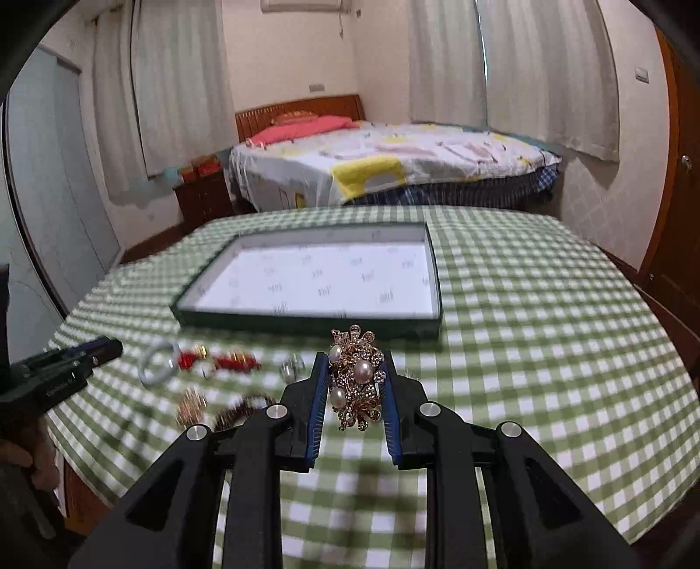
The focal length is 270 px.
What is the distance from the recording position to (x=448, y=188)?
2.660ft

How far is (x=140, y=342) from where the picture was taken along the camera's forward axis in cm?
29.4

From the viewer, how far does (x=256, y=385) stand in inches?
9.27

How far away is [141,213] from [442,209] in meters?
2.695

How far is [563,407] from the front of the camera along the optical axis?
167 millimetres

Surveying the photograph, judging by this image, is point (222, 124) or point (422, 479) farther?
point (222, 124)

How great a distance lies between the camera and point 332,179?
617 millimetres

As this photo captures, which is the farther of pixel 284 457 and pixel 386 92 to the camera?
pixel 386 92

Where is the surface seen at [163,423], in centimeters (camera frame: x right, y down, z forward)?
(-19.2, 13.1, 19.7)

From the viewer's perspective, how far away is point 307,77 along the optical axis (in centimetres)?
210.7

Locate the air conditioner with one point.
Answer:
(302, 4)

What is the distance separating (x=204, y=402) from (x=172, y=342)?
112 mm

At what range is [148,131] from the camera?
149.4cm

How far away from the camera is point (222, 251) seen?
0.412 m

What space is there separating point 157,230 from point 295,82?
6.698 ft

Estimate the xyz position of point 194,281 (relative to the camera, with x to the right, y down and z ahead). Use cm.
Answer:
(-23.4, -1.7, 34.6)

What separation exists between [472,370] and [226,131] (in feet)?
8.605

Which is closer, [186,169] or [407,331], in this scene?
[407,331]
